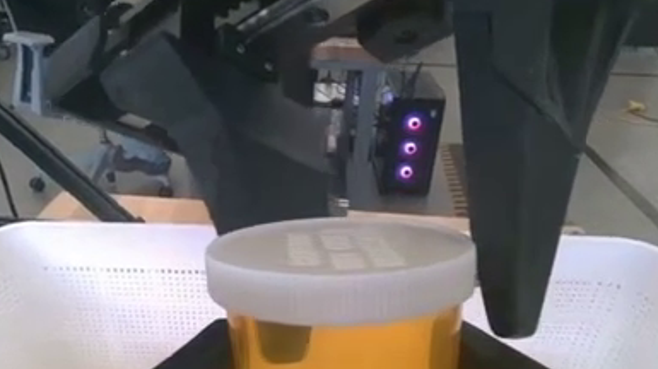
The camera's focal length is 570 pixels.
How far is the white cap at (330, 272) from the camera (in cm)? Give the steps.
True size ≈ 4.2 cm
Opposite edges: (205, 272), (474, 272)
Apparent size = 474 - 205 = 269 px
Distance = focal length × true size / apparent size = 570 × 4.2 / 269 = 8.9 cm
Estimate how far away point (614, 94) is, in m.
3.362
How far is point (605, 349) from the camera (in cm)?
34.9
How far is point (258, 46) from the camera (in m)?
0.148
